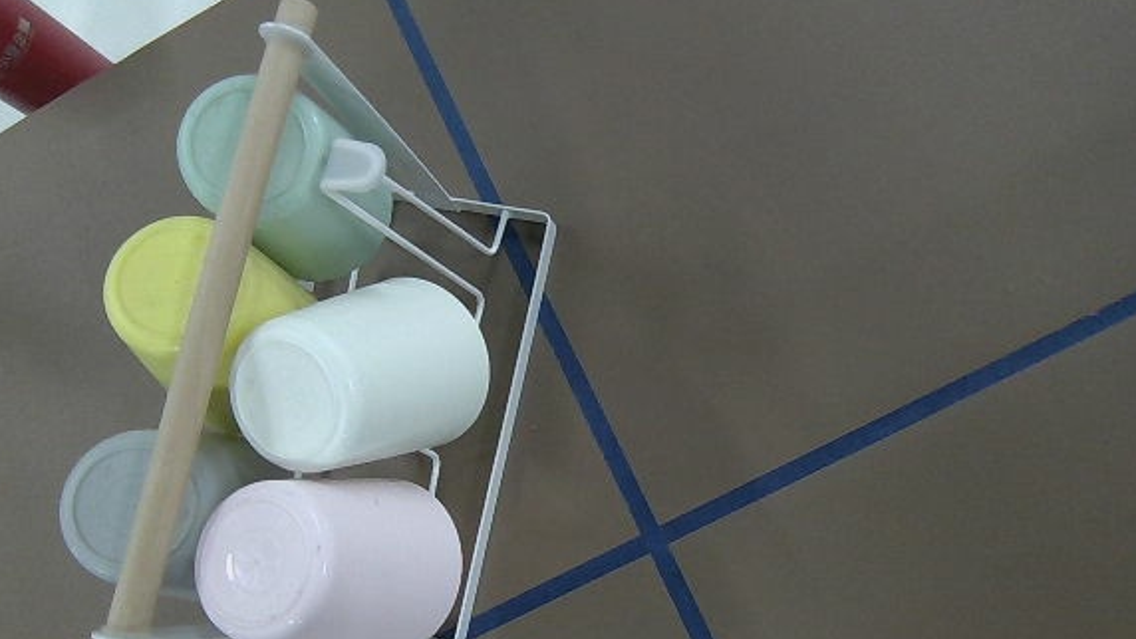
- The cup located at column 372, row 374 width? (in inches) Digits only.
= 2.4
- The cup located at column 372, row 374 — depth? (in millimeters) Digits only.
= 334
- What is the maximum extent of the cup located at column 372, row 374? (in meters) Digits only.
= 0.101
